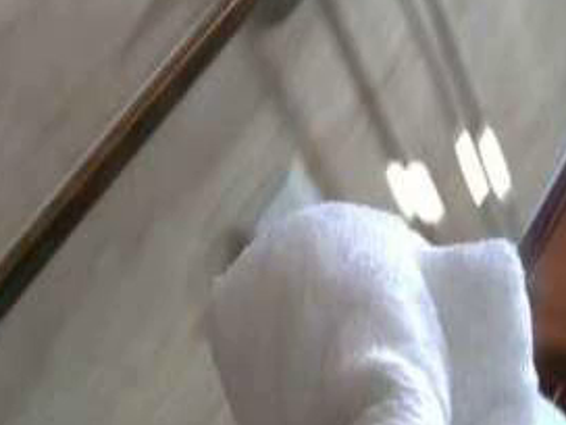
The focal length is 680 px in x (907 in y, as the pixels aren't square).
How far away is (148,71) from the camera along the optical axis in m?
0.767

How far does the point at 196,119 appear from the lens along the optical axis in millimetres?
798

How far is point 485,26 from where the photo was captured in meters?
1.067

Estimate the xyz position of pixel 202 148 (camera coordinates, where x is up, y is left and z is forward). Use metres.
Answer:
(0.054, 0.088, 0.804)

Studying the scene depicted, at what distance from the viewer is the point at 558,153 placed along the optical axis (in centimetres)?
119.2

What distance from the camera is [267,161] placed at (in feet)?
2.784

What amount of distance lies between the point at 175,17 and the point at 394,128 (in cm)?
33.3

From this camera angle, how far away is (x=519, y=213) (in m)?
1.143

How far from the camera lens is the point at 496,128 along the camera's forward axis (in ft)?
3.589

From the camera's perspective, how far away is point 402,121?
3.163ft

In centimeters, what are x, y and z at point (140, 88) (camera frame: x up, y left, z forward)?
(9.9, 14.9, 76.4)

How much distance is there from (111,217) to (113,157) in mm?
113

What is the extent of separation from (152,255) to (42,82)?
6.90 inches

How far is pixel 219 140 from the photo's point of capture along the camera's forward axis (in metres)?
0.815

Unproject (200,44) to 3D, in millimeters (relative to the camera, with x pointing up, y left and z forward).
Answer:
(122, 76, 685)

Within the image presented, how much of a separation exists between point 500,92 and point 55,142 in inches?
27.81
